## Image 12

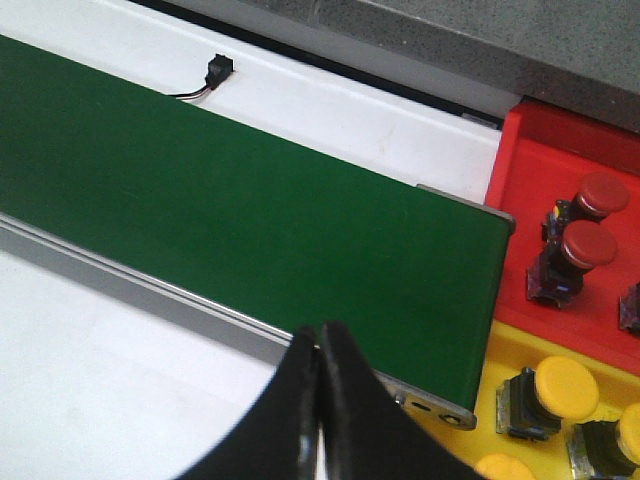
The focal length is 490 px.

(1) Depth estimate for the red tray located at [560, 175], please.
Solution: I'd estimate 19.3 inches.
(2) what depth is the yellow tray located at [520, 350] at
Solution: 14.4 inches.
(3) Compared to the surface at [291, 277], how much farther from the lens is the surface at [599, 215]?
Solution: I'd say 2.1 inches.
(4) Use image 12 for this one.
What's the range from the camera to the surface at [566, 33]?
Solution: I'd estimate 18.3 inches.
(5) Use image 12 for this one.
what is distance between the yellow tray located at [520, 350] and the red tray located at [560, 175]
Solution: The distance is about 8.2 inches.
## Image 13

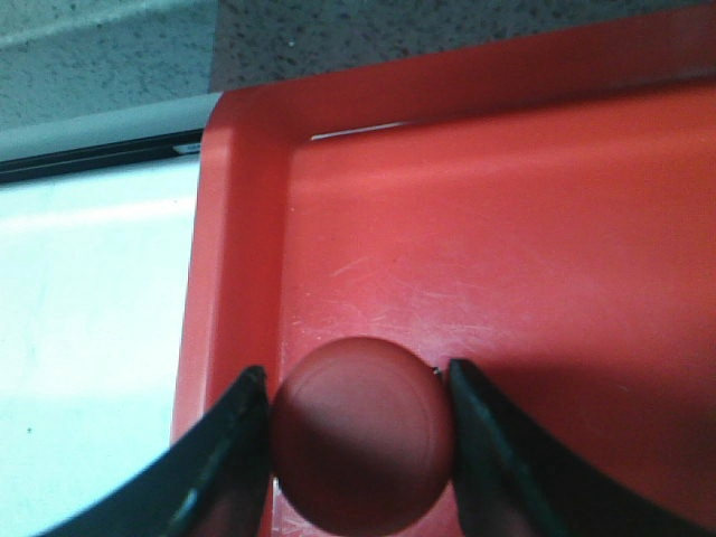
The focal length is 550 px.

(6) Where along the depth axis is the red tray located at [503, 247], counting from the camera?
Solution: I'd estimate 7.5 inches.
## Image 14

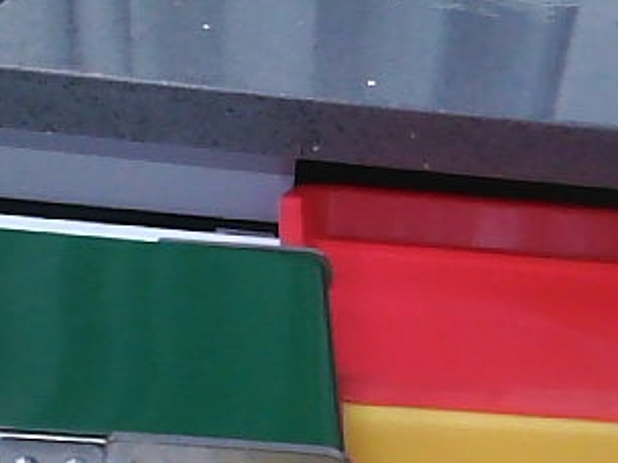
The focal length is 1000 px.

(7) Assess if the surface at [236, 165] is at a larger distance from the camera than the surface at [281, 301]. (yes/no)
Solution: yes
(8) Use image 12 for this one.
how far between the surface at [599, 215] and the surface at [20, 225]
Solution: Roughly 16.6 inches.
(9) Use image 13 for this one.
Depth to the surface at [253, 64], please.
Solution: The camera is 6.6 inches from the surface at [253, 64].
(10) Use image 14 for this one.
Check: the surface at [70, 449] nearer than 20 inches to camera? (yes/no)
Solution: yes
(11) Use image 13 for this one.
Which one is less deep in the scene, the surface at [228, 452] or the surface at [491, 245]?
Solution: The surface at [228, 452], it seems.
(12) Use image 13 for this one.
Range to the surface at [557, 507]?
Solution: Somewhere near 2.6 inches.
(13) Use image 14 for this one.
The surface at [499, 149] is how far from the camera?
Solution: I'd say 24.1 inches.
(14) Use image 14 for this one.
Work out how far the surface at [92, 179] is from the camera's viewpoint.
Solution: 25.0 inches from the camera.
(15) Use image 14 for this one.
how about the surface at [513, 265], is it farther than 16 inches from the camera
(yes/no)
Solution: yes
